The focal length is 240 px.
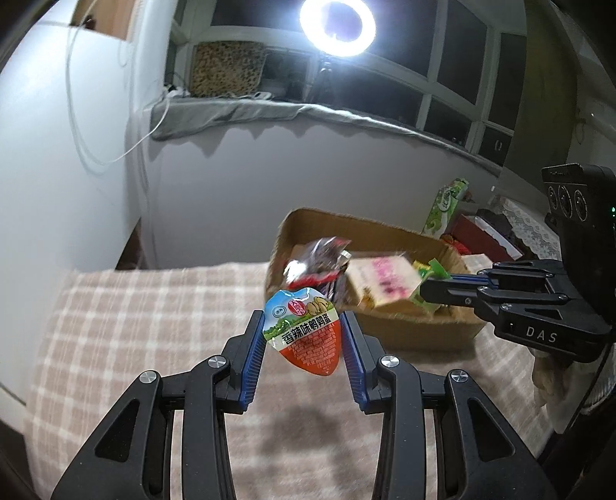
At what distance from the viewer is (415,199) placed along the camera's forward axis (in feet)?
2.837

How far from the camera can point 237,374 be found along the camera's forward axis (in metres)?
0.074

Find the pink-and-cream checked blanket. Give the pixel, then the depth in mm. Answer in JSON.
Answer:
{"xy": [116, 346], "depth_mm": 178}

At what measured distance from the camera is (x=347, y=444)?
152 mm

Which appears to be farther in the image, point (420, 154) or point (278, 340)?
point (420, 154)

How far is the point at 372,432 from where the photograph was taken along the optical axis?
0.163 meters

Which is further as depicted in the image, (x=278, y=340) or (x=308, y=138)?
(x=308, y=138)

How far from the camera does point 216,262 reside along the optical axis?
30.79 inches

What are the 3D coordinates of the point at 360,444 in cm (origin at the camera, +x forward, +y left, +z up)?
(15.3, -4.9, -16.3)

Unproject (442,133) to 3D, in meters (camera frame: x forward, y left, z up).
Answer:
(1.501, -1.130, 0.997)

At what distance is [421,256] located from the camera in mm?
349

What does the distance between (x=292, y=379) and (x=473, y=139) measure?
93.16 inches

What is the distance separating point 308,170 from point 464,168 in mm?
731

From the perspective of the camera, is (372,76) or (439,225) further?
(372,76)

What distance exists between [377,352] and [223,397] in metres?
0.061

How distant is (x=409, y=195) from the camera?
2.750ft

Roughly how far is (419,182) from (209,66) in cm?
114.2

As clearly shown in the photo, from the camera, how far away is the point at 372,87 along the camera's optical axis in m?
1.190
